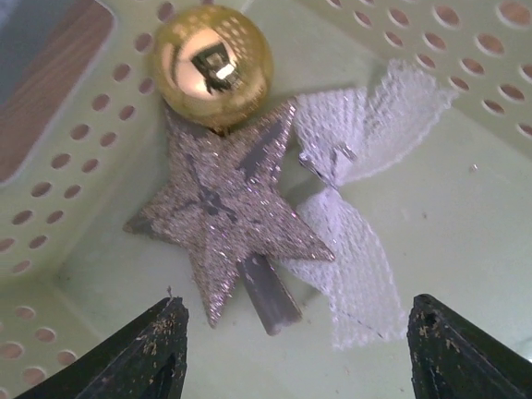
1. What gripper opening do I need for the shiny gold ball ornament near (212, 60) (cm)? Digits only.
4.8
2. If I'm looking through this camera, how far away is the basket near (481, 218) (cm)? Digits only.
15.2
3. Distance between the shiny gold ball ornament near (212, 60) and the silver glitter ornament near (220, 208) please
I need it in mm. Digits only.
60
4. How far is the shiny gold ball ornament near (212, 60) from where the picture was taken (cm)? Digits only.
14.0
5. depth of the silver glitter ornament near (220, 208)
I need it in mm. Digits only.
154
